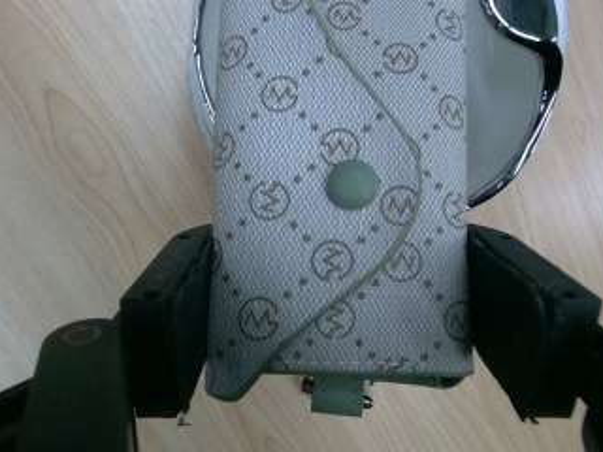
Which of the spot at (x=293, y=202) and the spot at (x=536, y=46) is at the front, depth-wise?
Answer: spot at (x=293, y=202)
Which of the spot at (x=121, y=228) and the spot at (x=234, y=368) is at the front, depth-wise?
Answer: spot at (x=234, y=368)
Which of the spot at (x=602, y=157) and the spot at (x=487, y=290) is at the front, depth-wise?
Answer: spot at (x=487, y=290)
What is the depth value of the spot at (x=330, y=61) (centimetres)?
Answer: 8.7
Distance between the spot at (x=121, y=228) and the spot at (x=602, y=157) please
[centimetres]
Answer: 31.6
